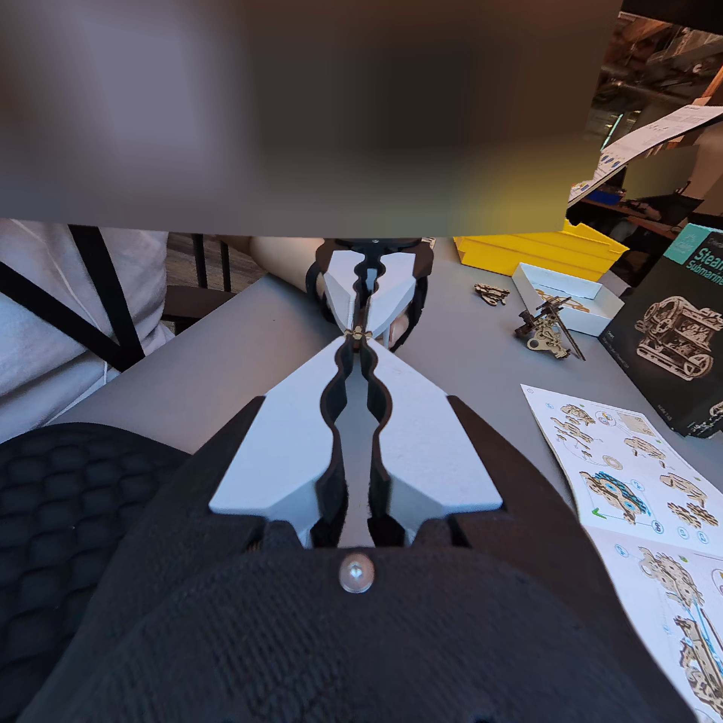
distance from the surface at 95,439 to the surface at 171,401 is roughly 5.6 cm
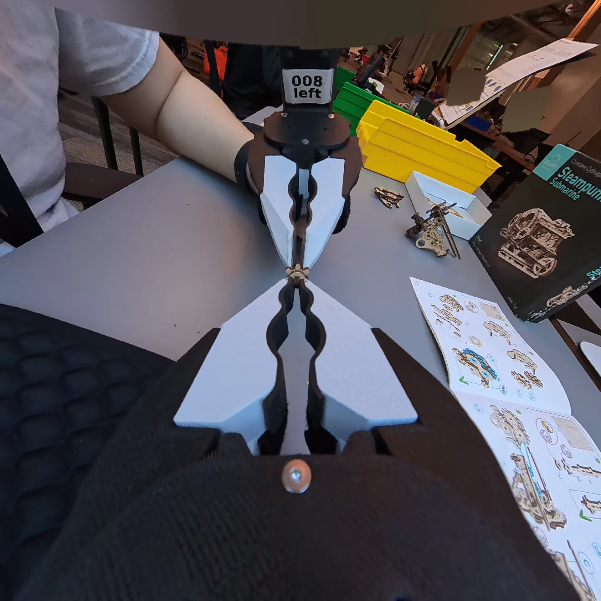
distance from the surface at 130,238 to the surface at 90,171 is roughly 35.8 cm
